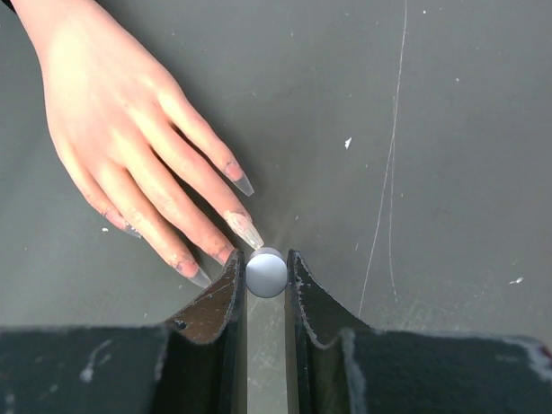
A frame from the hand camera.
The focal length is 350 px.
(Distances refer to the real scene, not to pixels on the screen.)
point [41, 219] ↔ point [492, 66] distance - 29 centimetres
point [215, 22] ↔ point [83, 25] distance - 8 centimetres
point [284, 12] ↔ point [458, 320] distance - 21 centimetres
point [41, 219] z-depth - 23 centimetres
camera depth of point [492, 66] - 19 centimetres
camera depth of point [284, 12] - 22 centimetres
